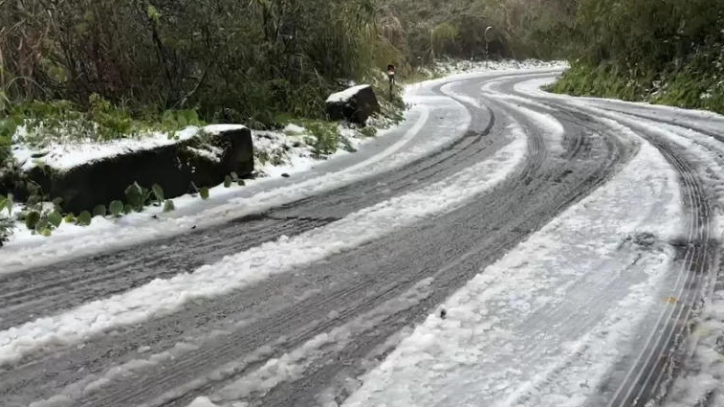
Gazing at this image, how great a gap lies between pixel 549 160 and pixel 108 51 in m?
4.89

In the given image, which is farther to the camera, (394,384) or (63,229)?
(63,229)

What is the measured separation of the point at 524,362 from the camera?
226 centimetres

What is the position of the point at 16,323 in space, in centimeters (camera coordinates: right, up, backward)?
(-151, -52, -271)

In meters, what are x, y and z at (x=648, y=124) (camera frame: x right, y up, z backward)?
(4.81, 1.33, -9.73)

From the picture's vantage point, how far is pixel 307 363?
2315mm

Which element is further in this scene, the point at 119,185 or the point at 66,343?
the point at 119,185

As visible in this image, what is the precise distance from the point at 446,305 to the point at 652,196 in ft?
9.24

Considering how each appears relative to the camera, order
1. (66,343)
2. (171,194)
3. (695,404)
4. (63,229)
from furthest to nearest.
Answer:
(171,194) > (63,229) > (66,343) > (695,404)

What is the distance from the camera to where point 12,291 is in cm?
308

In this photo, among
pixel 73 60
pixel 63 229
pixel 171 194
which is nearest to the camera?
pixel 63 229

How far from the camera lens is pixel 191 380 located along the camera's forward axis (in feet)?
7.24

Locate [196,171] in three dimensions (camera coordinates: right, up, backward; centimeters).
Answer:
(-144, 28, -531)

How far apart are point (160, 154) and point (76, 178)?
30.3 inches

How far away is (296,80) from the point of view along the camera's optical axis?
32.2 feet

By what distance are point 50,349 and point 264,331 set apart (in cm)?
83

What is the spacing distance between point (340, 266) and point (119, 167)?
219 centimetres

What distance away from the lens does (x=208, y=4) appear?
729 centimetres

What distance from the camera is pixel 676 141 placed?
7.69 meters

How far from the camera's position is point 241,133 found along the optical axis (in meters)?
5.83

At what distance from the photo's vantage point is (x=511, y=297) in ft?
9.37

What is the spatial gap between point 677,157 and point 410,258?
14.7ft

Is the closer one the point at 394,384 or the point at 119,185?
the point at 394,384
